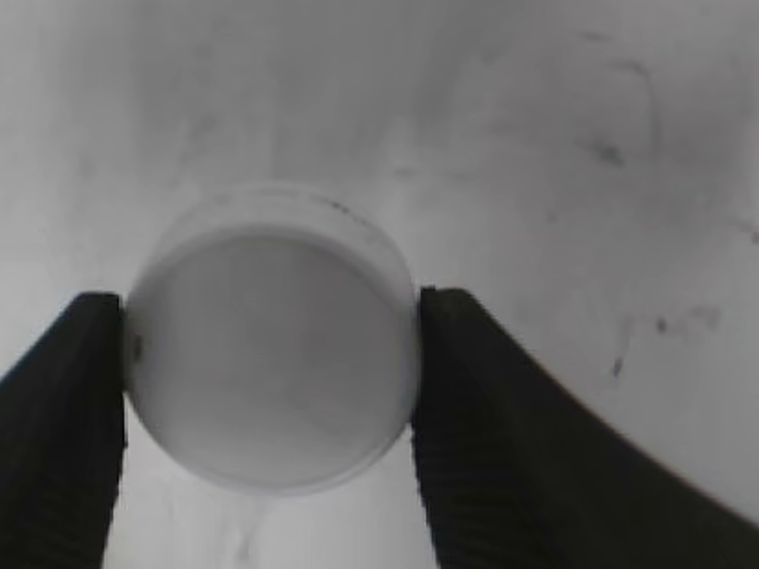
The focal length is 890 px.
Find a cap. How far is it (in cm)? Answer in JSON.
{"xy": [269, 357], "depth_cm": 10.9}
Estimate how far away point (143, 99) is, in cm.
15.0
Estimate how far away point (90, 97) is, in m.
0.15
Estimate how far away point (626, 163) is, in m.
0.15
